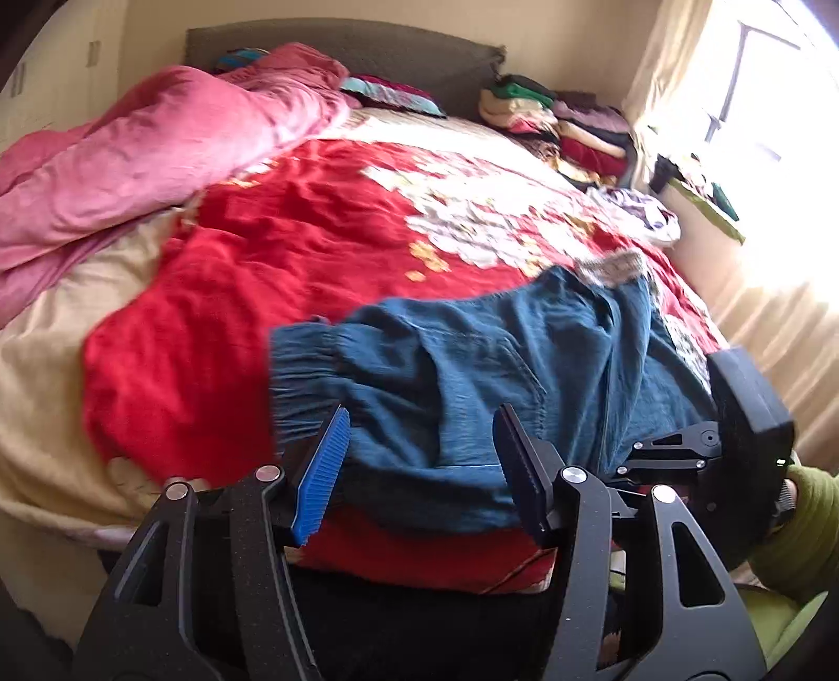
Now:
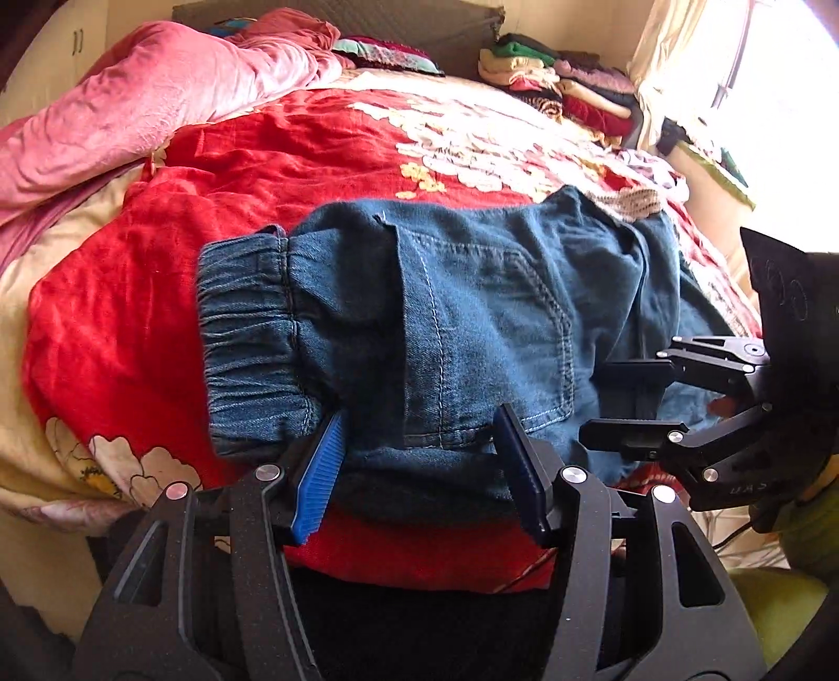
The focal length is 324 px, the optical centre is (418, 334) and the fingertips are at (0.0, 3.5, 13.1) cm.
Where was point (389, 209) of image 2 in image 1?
[407, 308]
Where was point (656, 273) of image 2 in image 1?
[625, 339]
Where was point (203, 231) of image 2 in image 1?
[250, 306]
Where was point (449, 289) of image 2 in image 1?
[450, 370]
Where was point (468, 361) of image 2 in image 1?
[467, 421]
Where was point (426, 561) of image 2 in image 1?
[433, 566]
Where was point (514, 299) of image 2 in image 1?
[501, 376]
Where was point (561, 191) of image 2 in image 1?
[548, 271]
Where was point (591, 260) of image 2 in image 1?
[569, 333]
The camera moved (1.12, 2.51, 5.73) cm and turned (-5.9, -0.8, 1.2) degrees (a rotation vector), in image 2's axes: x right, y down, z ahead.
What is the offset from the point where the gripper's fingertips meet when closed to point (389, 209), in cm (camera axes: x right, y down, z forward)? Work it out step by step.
In image 1: (407, 308)
Lens distortion: too large to triangulate
Depth by eye ≈ 15.5 cm
Right of the camera ≈ -1.4 cm
Down from the camera ≈ -6.3 cm
Offset = (right, down, depth) − fingertips = (-1.4, -6.3, 15.5) − (0.0, 3.5, 13.1) = (-1.4, -9.8, 2.4) cm
Would closing now pinch that exact spot? no
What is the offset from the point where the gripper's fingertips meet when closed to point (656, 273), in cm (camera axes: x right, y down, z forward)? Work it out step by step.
In image 1: (625, 339)
Lens distortion: too large to triangulate
Depth by eye ≈ 22.0 cm
Right of the camera ≈ 20.6 cm
Down from the camera ≈ -5.2 cm
Offset = (right, down, depth) − fingertips = (20.6, -5.2, 22.0) − (0.0, 3.5, 13.1) = (20.6, -8.7, 8.9) cm
Would closing now pinch that exact spot? no
